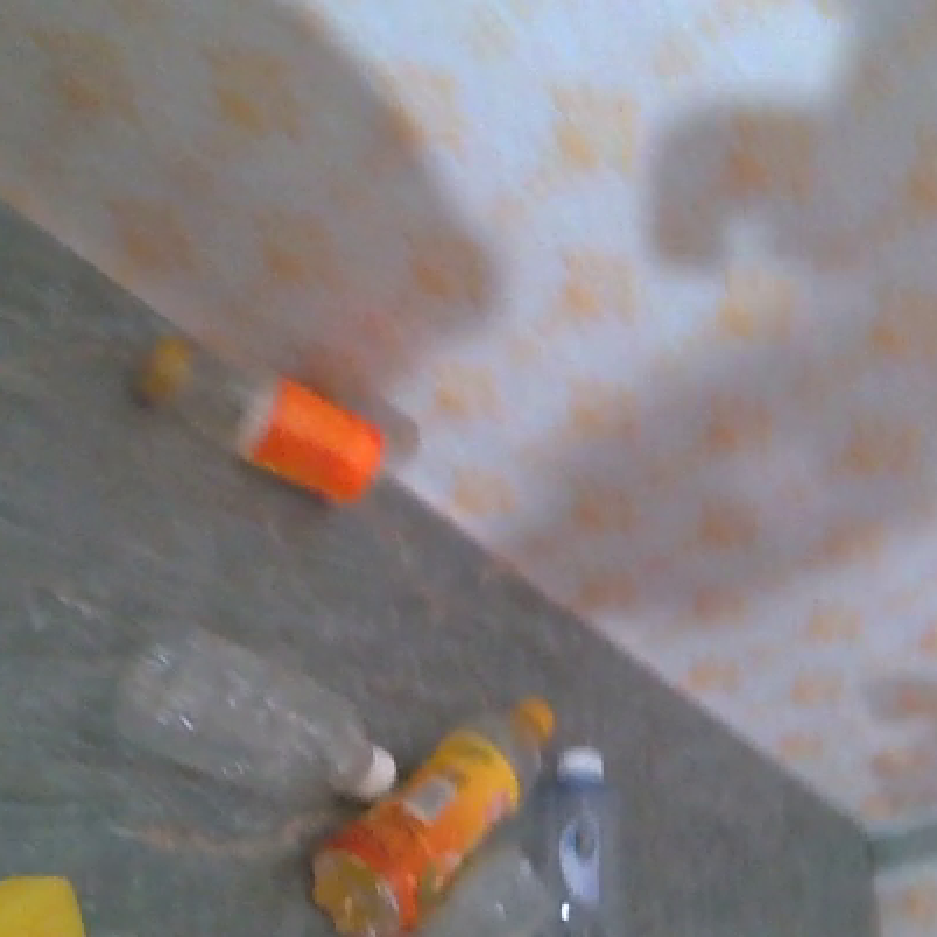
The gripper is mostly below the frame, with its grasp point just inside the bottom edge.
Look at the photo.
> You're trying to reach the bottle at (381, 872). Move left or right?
left
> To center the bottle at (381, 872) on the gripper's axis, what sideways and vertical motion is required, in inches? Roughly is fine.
left by 3, down by 11
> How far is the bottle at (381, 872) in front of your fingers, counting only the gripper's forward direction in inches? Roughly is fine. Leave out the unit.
11
